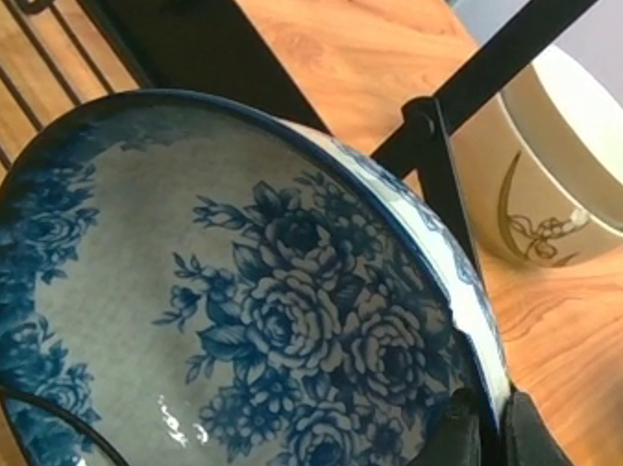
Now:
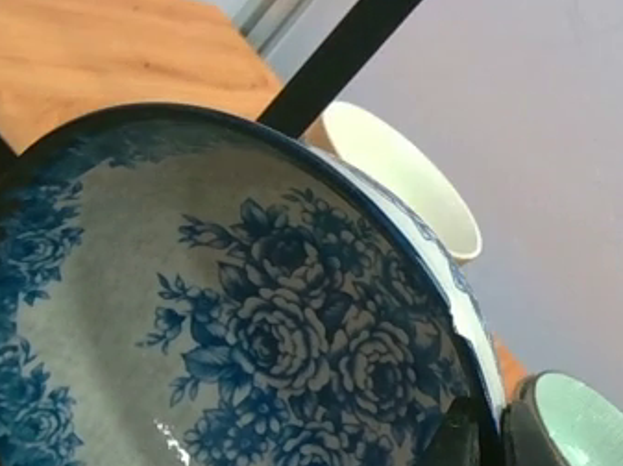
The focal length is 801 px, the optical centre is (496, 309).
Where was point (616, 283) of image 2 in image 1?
out of view
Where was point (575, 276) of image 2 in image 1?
out of view
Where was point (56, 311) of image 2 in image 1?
moved
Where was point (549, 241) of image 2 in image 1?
out of view
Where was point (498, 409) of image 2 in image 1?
on the gripper
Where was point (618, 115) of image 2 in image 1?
out of view
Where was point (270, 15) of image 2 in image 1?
out of view
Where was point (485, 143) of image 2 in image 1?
out of view
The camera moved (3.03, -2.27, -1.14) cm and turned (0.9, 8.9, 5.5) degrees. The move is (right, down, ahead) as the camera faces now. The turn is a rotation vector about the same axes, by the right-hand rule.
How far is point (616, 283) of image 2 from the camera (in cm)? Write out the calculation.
Same point in image 1: out of view, so can't triangulate
Estimated depth ≈ 65.1 cm
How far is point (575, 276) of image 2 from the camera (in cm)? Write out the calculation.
Same point in image 1: out of view, so can't triangulate
Estimated depth ≈ 65.9 cm
